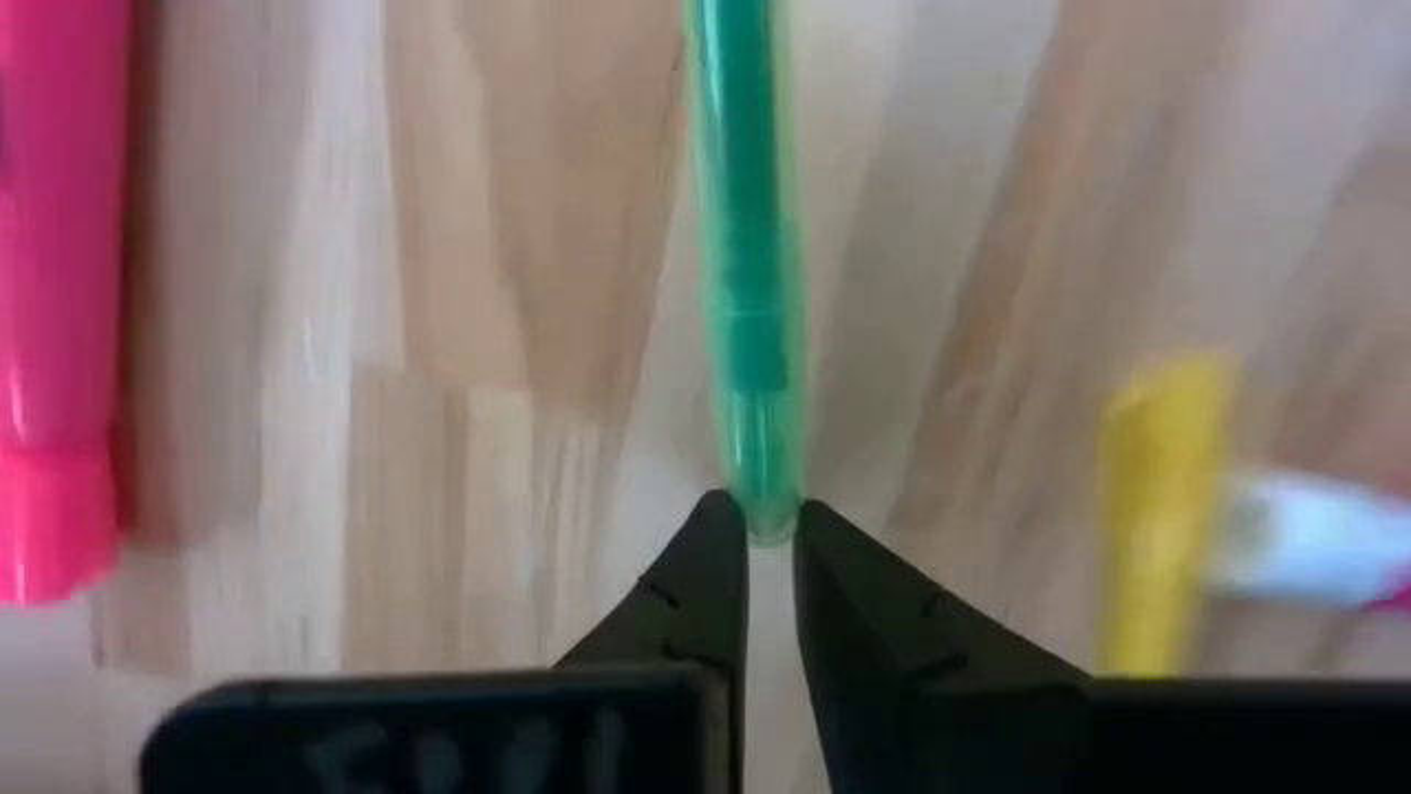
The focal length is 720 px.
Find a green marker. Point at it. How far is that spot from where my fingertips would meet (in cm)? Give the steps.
Where the fingertips would meet: at (778, 528), depth ≈ 11.0 cm
Green marker: at (746, 265), depth ≈ 10.1 cm
Ahead = object depth − fingertip depth = 10.1 − 11.0 = -0.9 cm
Right of the fingertips ≈ -0.5 cm
Down from the fingertips ≈ -3.8 cm
Distance = √(ahead² + right² + down²) = √((-0.9)² + (-0.5)² + (-3.8)²) = 3.9 cm
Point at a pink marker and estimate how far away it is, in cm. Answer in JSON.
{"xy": [56, 309], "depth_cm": 9.5}
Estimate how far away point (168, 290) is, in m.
0.10
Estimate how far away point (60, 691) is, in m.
0.13
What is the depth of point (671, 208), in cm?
10.0
